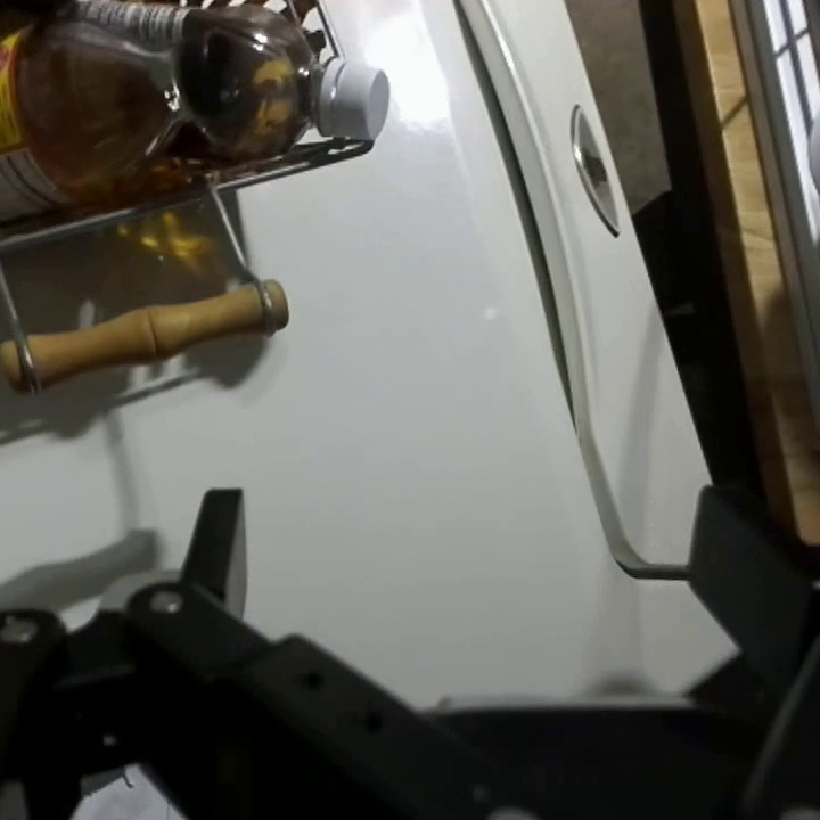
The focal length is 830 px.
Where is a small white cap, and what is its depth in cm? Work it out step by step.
Location: (351, 112)
Edge pixels: (348, 137), (358, 63)
Span in the image = √((358 − 348)² + (137 − 63)²) = 75 px
Physical span ≈ 3.0 cm
Distance from the camera = focal length × physical span ÷ span in the image = 830 × 3.0 ÷ 75 = 33.2 cm
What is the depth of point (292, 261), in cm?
46.5
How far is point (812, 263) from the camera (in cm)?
69.3
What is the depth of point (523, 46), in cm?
54.8
